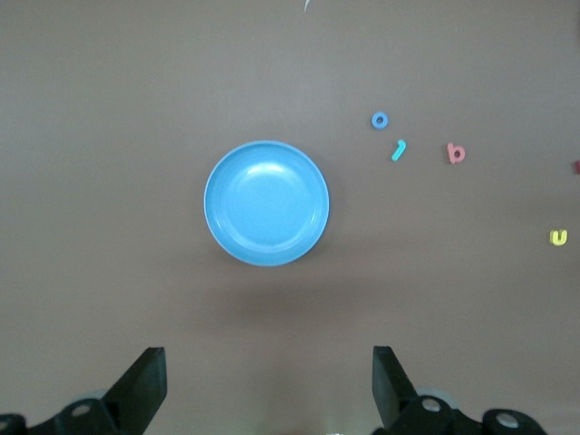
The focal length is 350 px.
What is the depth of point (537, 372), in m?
0.62
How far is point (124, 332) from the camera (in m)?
0.62
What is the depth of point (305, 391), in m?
0.63
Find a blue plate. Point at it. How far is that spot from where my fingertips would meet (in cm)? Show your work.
Where the fingertips would meet: pixel (270, 354), depth ≈ 16.4 cm
Blue plate: pixel (266, 203), depth ≈ 57.4 cm
Forward = object depth - fingertip depth = 57.4 - 16.4 = 41.0 cm
Right of the fingertips ≈ -3.2 cm
Down from the fingertips ≈ -9.2 cm
Total distance = √(forward² + right² + down²) = √(41.0² + (-3.2)² + (-9.2)²) = 42.1 cm
